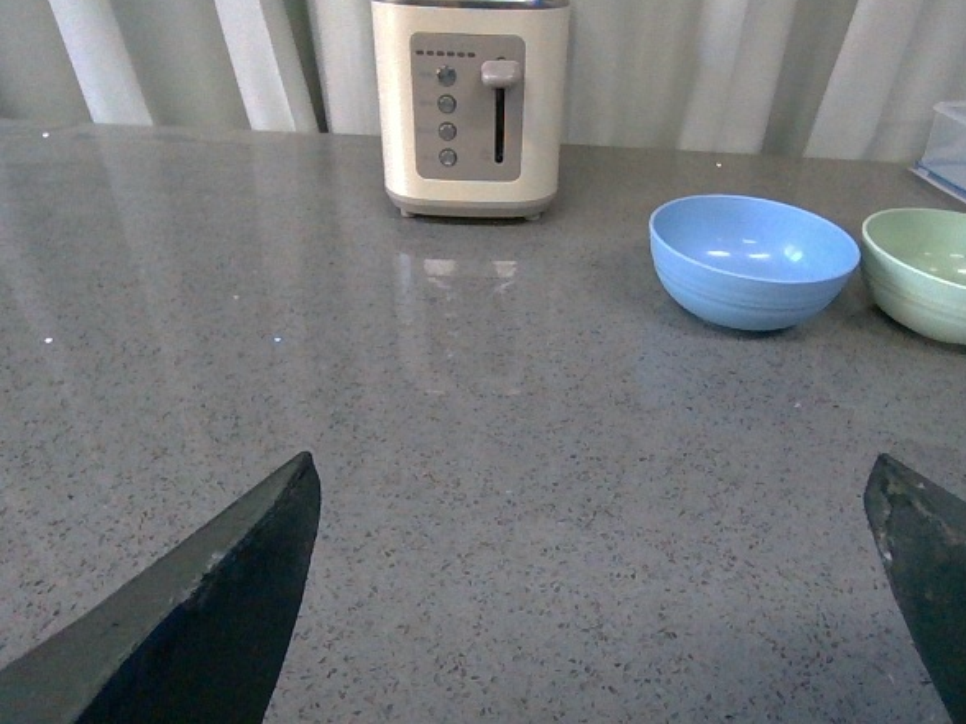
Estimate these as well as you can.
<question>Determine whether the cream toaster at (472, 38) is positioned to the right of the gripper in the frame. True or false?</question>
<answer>False.</answer>
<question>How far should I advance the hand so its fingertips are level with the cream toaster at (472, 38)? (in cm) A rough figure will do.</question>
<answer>Approximately 44 cm.</answer>
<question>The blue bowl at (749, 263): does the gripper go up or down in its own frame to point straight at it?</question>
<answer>Down.</answer>
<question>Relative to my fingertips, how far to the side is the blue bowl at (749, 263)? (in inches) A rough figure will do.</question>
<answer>Right by 6 in.</answer>
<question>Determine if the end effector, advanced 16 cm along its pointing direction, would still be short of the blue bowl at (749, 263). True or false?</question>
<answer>True.</answer>
